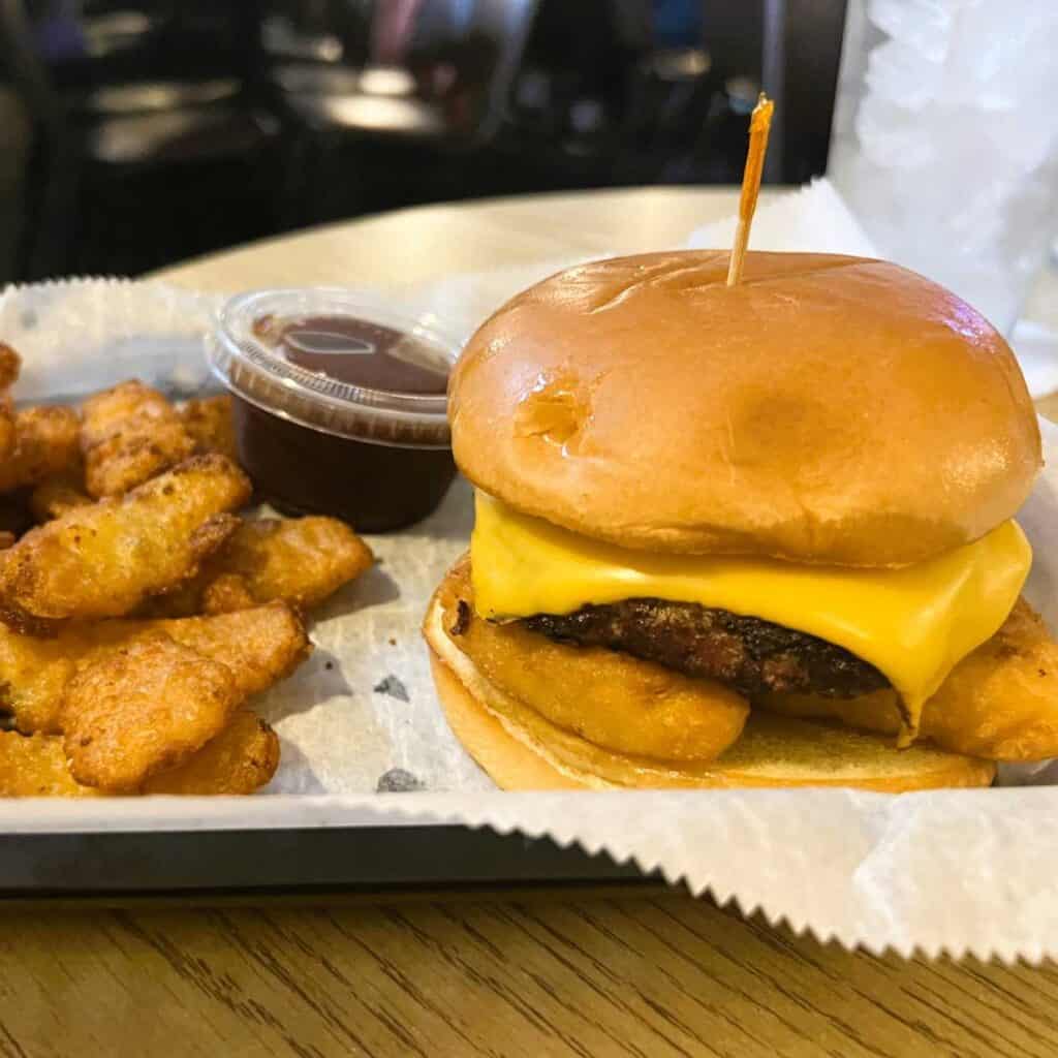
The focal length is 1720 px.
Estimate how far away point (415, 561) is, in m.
0.43
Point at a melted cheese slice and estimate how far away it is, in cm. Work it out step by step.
Location: (767, 589)
Edge pixels: (471, 560), (1004, 619)
Span in the image = √((1004 - 471)² + (619 - 560)²) = 536 px
Physical span ≈ 9.8 cm
Depth = focal length × physical span / span in the image = 1720 × 9.8 / 536 = 31.4 cm
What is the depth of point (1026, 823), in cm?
28.6
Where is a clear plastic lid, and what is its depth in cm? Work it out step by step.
Location: (338, 363)
Edge pixels: (215, 329), (445, 395)
Span in the image = √((445 - 215)² + (395 - 329)²) = 239 px
Physical span ≈ 6.0 cm
Depth = focal length × physical span / span in the image = 1720 × 6.0 / 239 = 43.2 cm
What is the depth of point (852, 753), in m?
0.33
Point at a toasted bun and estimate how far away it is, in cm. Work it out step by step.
Location: (750, 407)
Edge pixels: (449, 391), (1038, 433)
Span in the image = √((1038 - 449)² + (433 - 391)²) = 590 px
Physical span ≈ 10.8 cm
Depth = focal length × physical span / span in the image = 1720 × 10.8 / 590 = 31.5 cm
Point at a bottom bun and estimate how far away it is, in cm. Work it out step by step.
Location: (737, 766)
Edge pixels: (444, 711), (986, 783)
Span in the image = √((986 - 444)² + (783 - 711)²) = 547 px
Physical span ≈ 10.6 cm
Depth = focal length × physical span / span in the image = 1720 × 10.6 / 547 = 33.3 cm
